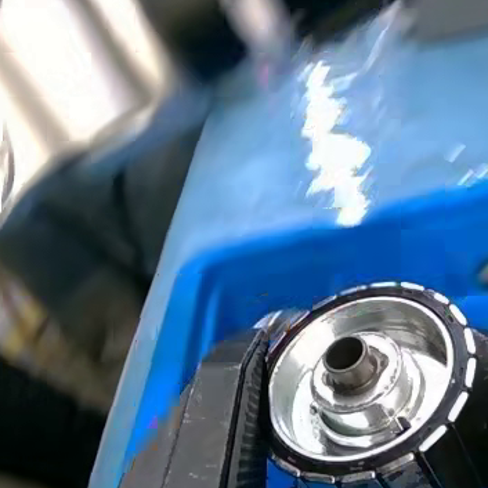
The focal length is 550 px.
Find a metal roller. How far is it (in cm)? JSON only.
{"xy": [372, 379], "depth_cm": 8.0}
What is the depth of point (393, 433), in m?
0.08
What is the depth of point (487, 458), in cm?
7.9
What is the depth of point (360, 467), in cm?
7.4
